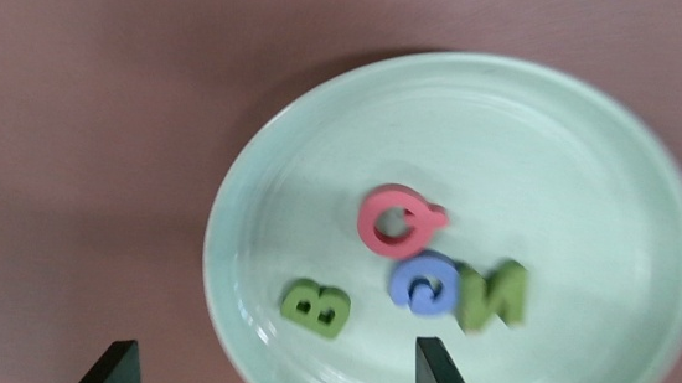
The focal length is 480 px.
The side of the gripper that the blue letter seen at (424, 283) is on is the right.
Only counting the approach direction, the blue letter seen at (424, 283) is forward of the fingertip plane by 5 cm.
